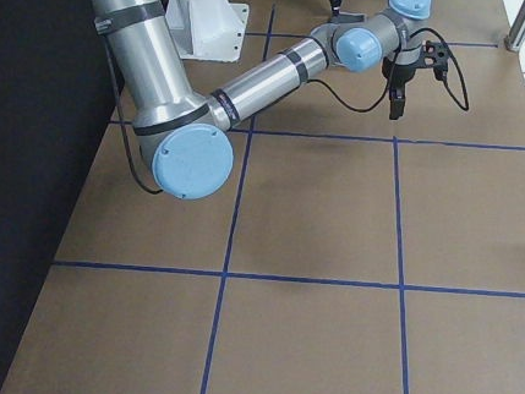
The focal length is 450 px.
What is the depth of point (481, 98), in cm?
132.7
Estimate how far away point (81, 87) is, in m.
1.275
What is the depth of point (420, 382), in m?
0.898
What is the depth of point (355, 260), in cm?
104.4
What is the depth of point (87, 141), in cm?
133.1
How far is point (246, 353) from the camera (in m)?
0.929
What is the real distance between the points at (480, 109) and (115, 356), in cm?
110.5
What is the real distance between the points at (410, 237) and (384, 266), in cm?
9.6
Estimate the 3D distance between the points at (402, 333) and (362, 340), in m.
0.085
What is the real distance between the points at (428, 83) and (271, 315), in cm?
80.6
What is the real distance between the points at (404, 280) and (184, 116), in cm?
64.2
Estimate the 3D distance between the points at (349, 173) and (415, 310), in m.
0.372
